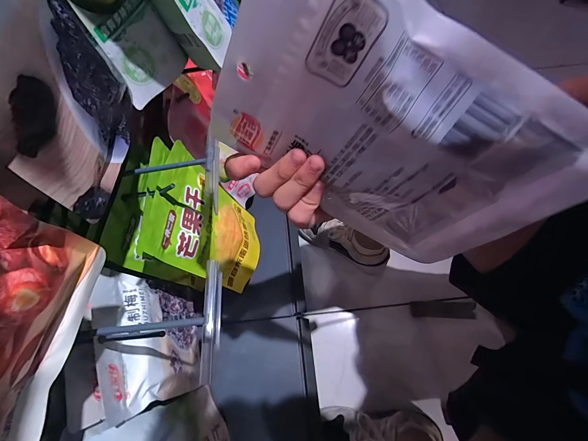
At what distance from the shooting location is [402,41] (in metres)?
0.136

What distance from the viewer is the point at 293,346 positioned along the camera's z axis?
1.802 ft

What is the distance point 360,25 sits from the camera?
0.439 ft

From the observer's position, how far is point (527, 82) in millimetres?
134

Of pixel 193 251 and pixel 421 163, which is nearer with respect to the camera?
pixel 421 163

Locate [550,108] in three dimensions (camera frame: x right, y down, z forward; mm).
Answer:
(124, -54, 139)

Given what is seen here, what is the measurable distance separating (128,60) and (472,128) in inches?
12.60

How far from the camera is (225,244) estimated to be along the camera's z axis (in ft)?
1.482

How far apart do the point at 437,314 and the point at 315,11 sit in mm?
671

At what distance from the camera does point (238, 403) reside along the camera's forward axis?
0.508 metres

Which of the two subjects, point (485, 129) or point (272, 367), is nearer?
point (485, 129)

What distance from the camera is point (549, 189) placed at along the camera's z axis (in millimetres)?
171

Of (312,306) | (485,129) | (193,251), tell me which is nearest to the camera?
(485,129)

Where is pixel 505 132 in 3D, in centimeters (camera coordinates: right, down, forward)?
(10.8, -4.5, 14.7)

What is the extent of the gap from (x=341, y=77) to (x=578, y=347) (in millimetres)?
398

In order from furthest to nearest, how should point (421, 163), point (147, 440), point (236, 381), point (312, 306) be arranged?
point (312, 306), point (236, 381), point (147, 440), point (421, 163)

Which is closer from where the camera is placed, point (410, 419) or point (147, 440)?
point (147, 440)

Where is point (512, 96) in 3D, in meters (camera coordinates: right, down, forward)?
(0.106, -0.060, 0.139)

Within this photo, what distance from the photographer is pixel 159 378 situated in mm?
339

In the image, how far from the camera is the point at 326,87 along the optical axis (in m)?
0.164

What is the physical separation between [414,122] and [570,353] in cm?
36.0

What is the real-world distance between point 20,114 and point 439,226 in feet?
0.932

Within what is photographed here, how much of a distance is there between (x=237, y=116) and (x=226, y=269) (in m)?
0.316
